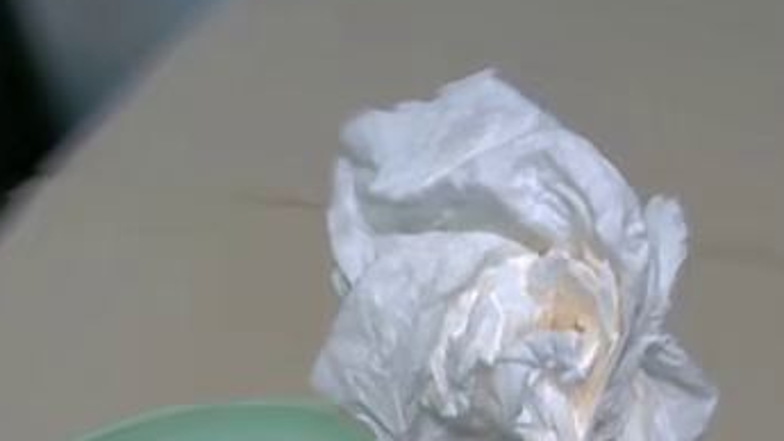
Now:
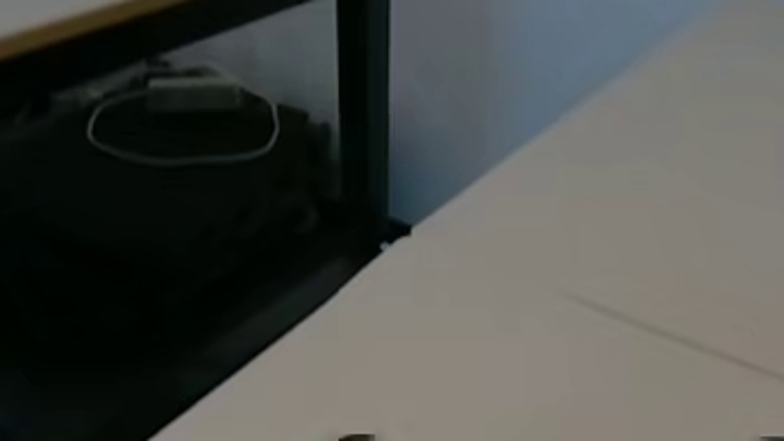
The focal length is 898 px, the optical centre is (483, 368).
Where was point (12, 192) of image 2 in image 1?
out of view
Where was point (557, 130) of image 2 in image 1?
[201, 31]
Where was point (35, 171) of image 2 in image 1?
out of view
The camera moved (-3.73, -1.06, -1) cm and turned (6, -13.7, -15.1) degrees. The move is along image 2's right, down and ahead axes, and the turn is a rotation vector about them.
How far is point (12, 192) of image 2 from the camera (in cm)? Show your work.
Same point in image 1: out of view, so can't triangulate
Depth ≈ 156.7 cm
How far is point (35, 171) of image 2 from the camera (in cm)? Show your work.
Same point in image 1: out of view, so can't triangulate
Depth ≈ 163.3 cm
